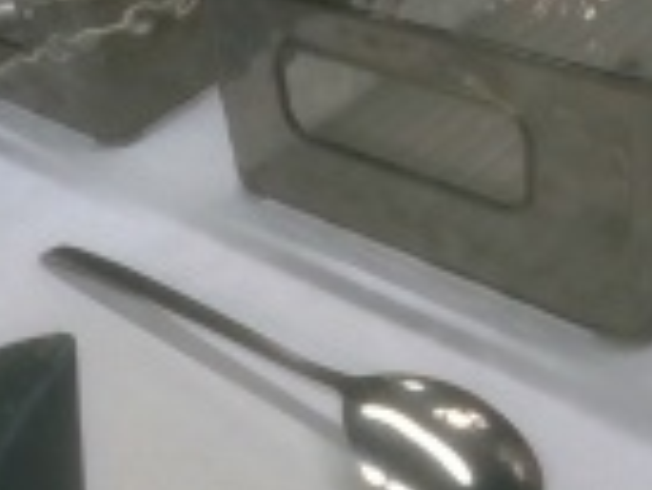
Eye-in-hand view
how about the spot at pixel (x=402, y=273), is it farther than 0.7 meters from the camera no
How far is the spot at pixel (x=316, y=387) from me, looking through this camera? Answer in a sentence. The spot at pixel (x=316, y=387) lies at roughly 0.269 meters from the camera.
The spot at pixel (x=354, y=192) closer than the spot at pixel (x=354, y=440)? no
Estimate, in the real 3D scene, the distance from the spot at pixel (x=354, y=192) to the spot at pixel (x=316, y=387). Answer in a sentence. As the crow flies, the spot at pixel (x=354, y=192) to the spot at pixel (x=316, y=387) is 0.067 meters.
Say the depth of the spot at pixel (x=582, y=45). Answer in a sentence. The estimated depth of the spot at pixel (x=582, y=45) from the camera is 0.397 meters.
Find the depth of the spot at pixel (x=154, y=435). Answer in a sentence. The camera sees the spot at pixel (x=154, y=435) at a depth of 0.261 meters.
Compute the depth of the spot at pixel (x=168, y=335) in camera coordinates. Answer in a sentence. The spot at pixel (x=168, y=335) sits 0.293 meters from the camera.
